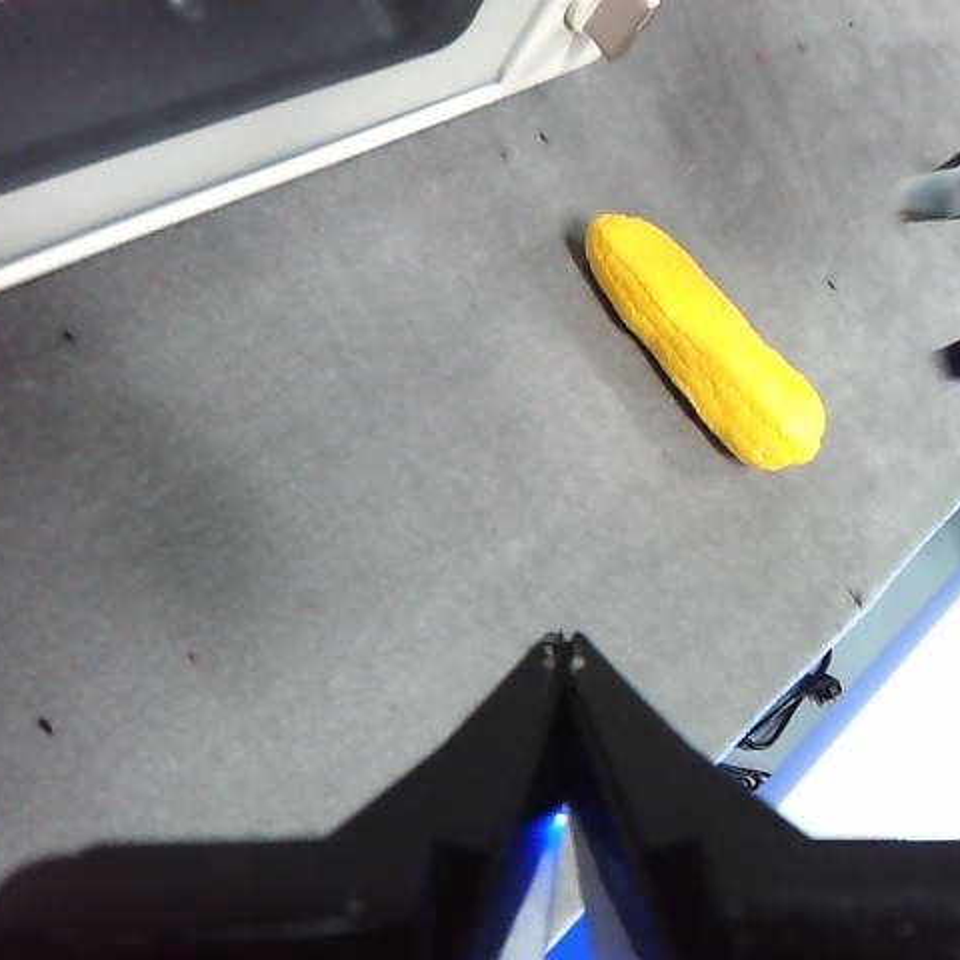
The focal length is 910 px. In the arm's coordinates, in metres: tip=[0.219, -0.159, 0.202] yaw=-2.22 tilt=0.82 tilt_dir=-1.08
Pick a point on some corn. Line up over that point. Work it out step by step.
Corn: at (703, 339)
Spot straight below the gripper: (318, 778)
Offset right in the picture ≈ 0.135 m
Offset up in the picture ≈ 0.173 m
Picture right, in the arm's axes = (cos(yaw), sin(yaw)) = (cos(-2.22), sin(-2.22)) = (-0.605, -0.797)
Picture up, in the arm's axes = (-sin(yaw), cos(yaw)) = (0.797, -0.605)
Move = offset right × picture right + offset up × picture up = 0.135 × (-0.605, -0.797) + 0.173 × (0.797, -0.605) = (0.056, -0.212) m
Goal = tip + move = (0.219, -0.159) + (0.056, -0.212) = (0.275, -0.371) m
Length of the move = √(0.056² + (-0.212)²) = 0.219 m
Lined up to begin with (within 0.02 m)? 0.219 ≥ 0.02, so no
